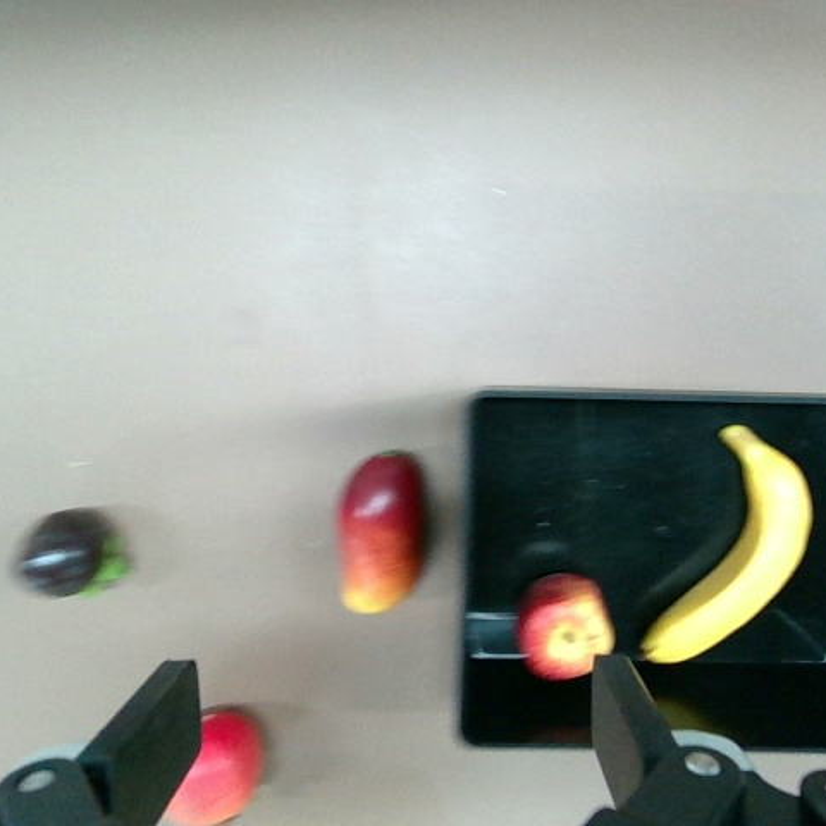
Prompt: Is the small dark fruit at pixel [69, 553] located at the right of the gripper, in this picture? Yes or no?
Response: no

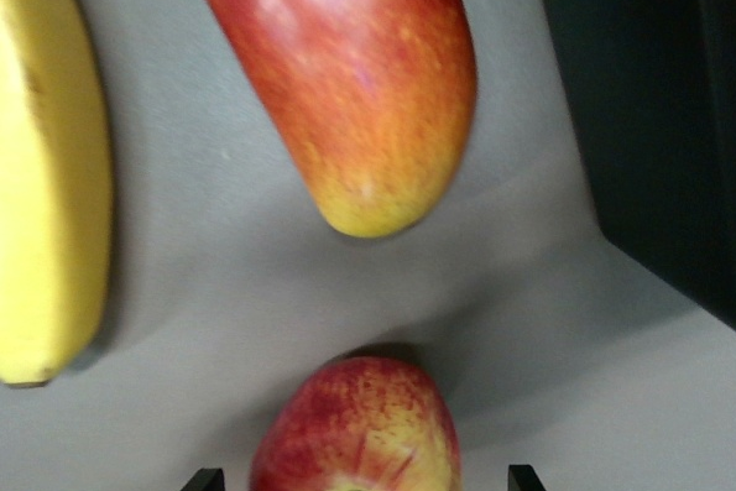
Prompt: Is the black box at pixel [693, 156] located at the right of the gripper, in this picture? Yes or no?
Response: yes

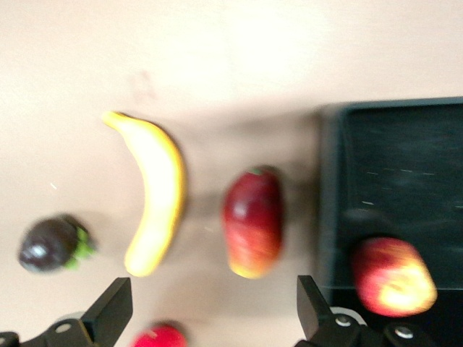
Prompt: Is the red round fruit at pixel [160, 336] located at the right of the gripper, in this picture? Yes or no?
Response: no

